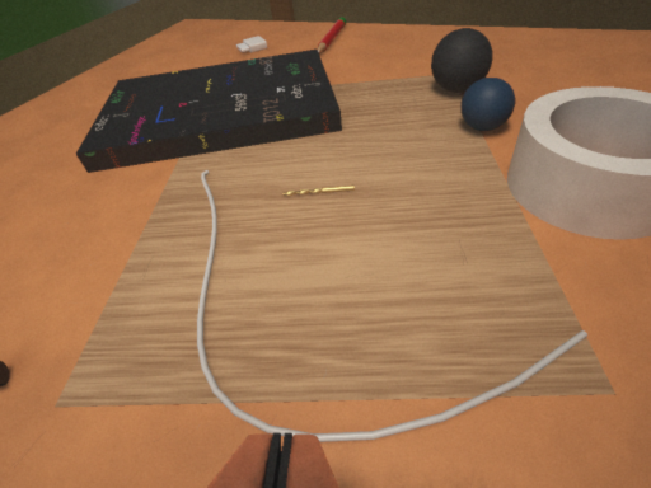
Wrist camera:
Could you estimate how far the plug at [252, 45] is from the camera?
[A] 52.6 centimetres
[B] 98.4 centimetres
A

What's the spatial distance between the marker at [331, 34] and the ball at [487, 103]?
[A] 60.9 centimetres
[B] 29.8 centimetres
[C] 253.5 centimetres
[D] 124.2 centimetres
B

From the camera's point of view, which is nearer: point [80, 94] or the ball at [487, 103]?
[A] point [80, 94]
[B] the ball at [487, 103]
B

Is the book at [211, 111] less than 15 centimetres from the camera?
[A] No
[B] Yes
A

The marker at [331, 34] — depth?
[A] 34.3 centimetres
[B] 119.4 centimetres
[C] 78.8 centimetres
[D] 52.0 centimetres
D

Can you tell how far point [296, 427] is from the camera?
[A] 36.7 centimetres
[B] 17.9 centimetres
[C] 8.7 centimetres
[D] 75.4 centimetres
B

